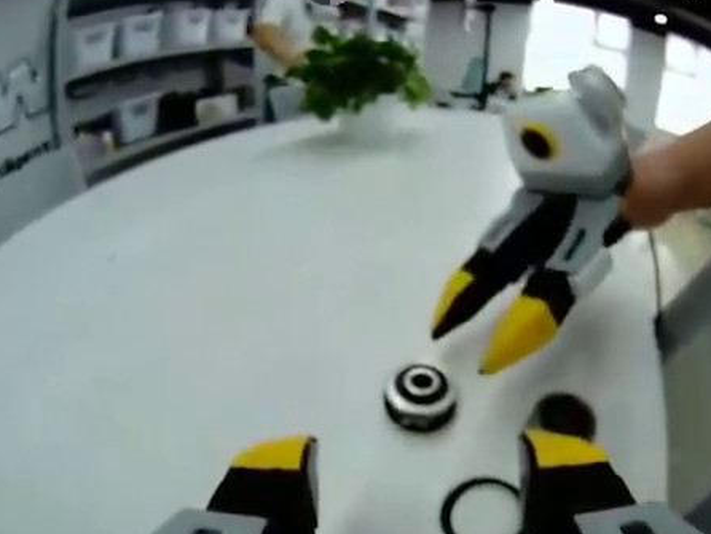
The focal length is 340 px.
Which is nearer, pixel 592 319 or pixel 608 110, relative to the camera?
pixel 608 110

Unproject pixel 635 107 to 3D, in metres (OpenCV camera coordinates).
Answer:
(3.794, -2.364, 3.162)

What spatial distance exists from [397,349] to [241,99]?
282.3 centimetres

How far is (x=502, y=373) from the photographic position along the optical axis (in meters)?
0.202

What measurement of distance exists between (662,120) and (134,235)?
5.644m

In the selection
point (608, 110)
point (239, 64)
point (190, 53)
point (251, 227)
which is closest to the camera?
point (608, 110)

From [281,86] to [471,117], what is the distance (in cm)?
82.4

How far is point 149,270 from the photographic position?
13.38 inches

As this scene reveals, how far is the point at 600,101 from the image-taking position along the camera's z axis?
0.136m

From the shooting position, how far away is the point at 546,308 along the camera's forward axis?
15.1 cm

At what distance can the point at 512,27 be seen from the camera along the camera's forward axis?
3.615m

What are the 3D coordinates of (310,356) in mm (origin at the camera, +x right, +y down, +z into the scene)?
(-33, 61, 229)

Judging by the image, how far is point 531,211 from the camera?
0.656 feet

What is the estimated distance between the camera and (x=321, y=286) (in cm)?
29.8

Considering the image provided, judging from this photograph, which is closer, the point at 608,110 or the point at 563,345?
the point at 608,110

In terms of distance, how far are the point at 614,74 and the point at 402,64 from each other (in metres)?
4.819

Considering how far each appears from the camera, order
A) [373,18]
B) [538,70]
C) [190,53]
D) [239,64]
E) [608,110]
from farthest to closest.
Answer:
[538,70] > [373,18] > [239,64] > [190,53] > [608,110]

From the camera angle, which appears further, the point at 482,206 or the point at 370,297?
the point at 482,206

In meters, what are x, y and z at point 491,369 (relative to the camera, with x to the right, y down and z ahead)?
(0.069, 0.053, 0.159)

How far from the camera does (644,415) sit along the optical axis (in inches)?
5.87

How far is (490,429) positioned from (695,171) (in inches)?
9.74

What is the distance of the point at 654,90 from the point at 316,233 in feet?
17.866

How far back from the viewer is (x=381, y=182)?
1.734 feet
